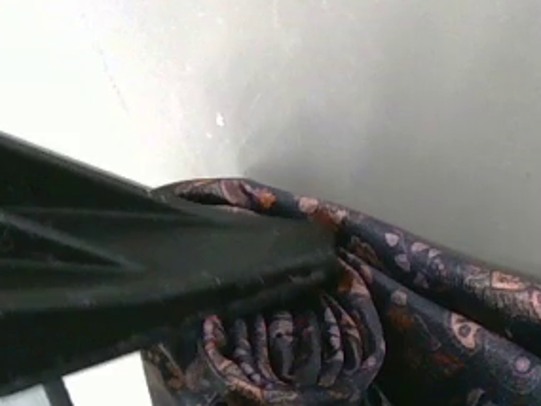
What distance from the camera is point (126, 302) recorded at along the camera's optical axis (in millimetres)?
114

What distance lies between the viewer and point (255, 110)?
0.519 feet

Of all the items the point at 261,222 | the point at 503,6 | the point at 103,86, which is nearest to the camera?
the point at 503,6

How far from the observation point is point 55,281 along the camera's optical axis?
0.12 metres

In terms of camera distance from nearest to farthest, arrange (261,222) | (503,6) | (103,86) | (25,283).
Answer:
(503,6) < (25,283) < (261,222) < (103,86)

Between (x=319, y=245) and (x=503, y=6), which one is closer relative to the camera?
(x=503, y=6)

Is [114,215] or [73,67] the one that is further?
[73,67]

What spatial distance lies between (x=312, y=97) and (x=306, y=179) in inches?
0.67

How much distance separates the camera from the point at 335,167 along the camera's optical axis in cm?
14.0

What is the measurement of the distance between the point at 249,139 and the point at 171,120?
0.115ft

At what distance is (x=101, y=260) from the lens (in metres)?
0.12

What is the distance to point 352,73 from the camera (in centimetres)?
13.0

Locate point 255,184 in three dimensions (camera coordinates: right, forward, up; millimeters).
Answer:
(-3, 163, 4)

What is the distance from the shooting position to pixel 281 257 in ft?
0.43

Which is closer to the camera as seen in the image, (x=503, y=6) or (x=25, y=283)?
(x=503, y=6)

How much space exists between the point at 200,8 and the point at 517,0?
83 mm

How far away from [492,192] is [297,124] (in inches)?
1.90

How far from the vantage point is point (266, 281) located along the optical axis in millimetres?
126

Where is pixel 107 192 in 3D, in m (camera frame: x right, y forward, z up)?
(-0.030, 0.143, 0.002)

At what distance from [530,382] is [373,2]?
0.06 metres

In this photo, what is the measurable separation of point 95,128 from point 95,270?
4.62 inches

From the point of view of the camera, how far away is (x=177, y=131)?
190mm

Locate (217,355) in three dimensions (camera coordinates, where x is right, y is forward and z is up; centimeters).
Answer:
(-0.9, 12.0, -2.5)
